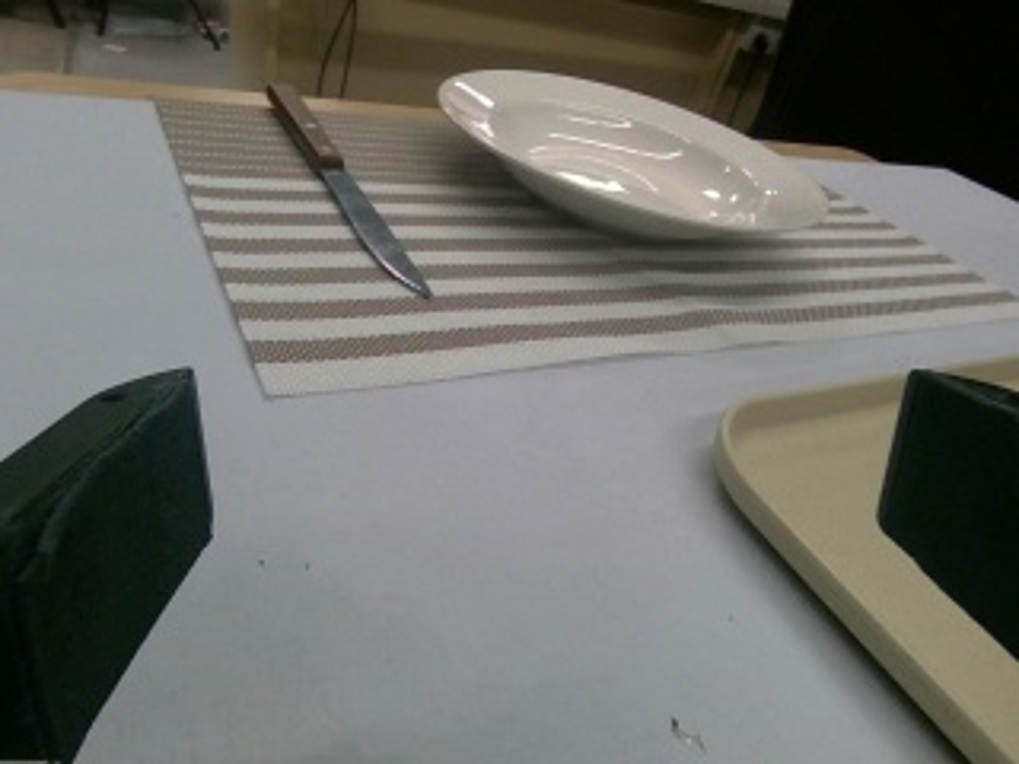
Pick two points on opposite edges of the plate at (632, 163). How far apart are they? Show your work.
Actual size ≈ 18.9 cm
Edge pixels: (441, 96), (801, 224)
Size in pixels = √((801 − 441)² + (224 − 96)²) = 382 px
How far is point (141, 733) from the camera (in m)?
0.12
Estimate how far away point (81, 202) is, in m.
0.26
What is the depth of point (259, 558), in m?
0.15
